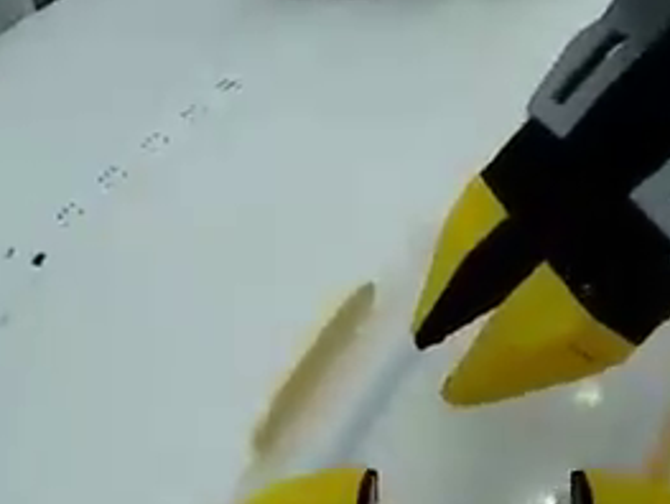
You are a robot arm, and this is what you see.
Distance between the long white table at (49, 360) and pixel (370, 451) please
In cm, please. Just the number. 18.7
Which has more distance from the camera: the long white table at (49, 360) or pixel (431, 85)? pixel (431, 85)
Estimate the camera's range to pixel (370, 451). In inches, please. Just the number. 8.4
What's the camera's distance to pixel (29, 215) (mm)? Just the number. 363
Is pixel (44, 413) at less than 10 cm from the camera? nope
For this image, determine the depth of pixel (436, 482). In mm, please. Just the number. 199
